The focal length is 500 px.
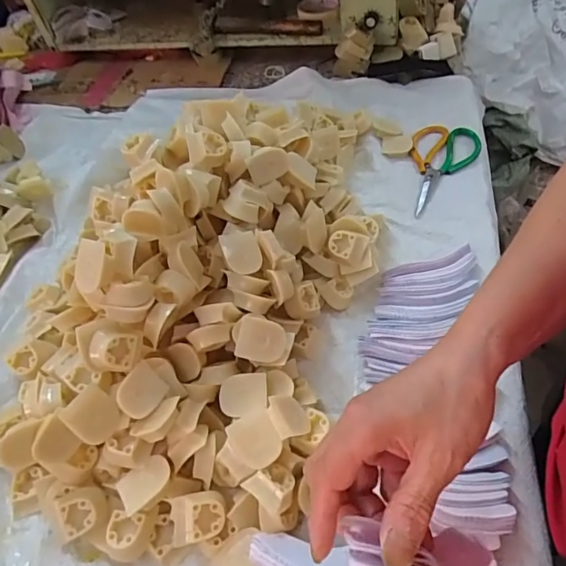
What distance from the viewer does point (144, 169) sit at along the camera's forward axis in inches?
20.76

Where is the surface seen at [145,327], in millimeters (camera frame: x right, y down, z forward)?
(-130, 41, 486)

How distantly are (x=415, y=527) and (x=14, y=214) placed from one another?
0.689 m

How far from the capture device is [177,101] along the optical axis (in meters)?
0.905

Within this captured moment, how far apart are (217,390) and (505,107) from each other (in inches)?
43.59

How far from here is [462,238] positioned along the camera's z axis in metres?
0.635

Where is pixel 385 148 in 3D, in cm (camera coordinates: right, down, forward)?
(16.0, -21.0, 74.9)

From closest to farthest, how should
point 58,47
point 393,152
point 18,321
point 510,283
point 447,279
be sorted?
point 510,283
point 447,279
point 18,321
point 393,152
point 58,47

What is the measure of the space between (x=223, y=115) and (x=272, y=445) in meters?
0.391

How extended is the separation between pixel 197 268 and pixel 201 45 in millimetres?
597

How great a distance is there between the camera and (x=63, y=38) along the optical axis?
1.005 metres

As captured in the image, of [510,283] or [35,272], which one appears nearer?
[510,283]

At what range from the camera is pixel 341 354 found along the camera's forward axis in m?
0.564

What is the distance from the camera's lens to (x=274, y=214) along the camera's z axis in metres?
0.598

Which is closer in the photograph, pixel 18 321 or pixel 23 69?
pixel 18 321

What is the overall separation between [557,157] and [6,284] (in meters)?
1.356

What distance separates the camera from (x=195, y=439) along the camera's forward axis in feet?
1.538

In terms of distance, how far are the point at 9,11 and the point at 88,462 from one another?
3.715 ft

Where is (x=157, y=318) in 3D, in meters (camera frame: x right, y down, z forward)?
(-0.118, 0.033, 0.483)

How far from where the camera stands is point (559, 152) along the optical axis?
1.305 metres

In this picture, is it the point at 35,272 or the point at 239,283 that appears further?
the point at 35,272

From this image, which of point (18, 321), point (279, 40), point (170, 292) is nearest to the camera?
point (170, 292)

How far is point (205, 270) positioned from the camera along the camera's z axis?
0.544 metres
